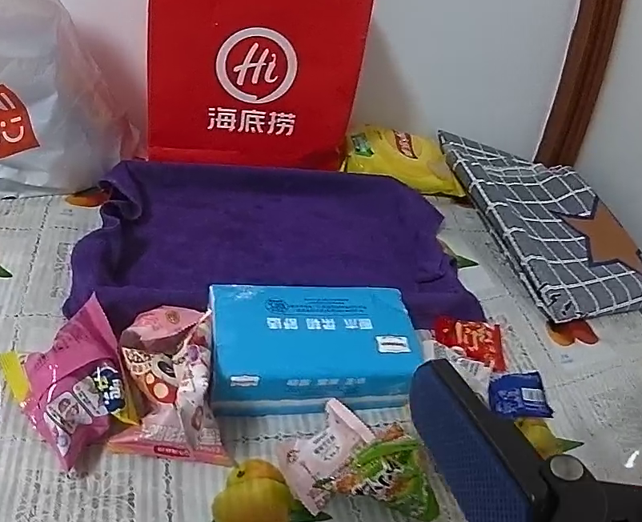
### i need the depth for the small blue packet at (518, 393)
39.4 cm

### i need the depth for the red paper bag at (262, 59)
47.2 cm

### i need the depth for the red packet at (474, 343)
42.6 cm

